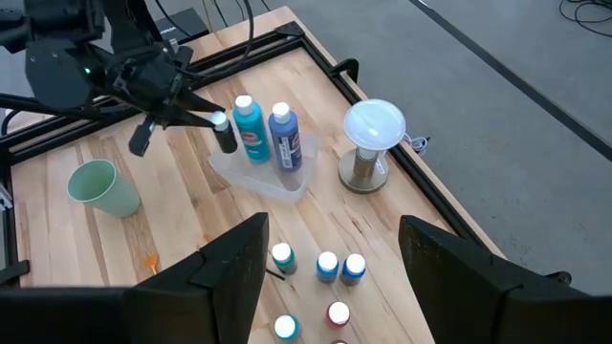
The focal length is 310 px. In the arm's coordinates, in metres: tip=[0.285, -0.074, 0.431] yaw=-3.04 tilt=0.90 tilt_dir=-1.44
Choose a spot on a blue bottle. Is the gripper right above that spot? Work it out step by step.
Blue bottle: at (247, 110)
Spot straight below the gripper: (325, 329)
Offset right in the image ~ -0.123 m
Offset up in the image ~ 0.318 m
Image right, in the arm's axes = (cos(yaw), sin(yaw)) = (cos(-3.04), sin(-3.04)) = (-0.995, -0.101)
Image up, in the arm's axes = (-sin(yaw), cos(yaw)) = (0.101, -0.995)
Move = offset right * image right + offset up * image up = -0.123 * (-0.995, -0.101) + 0.318 * (0.101, -0.995) = (0.155, -0.304) m
Target = tip + move = (0.285, -0.074) + (0.155, -0.304) = (0.440, -0.378) m
Length of the move = sqrt(0.155**2 + (-0.304)**2) = 0.341 m
Lined up (within 0.02 m)? 0.341 >= 0.02, so no
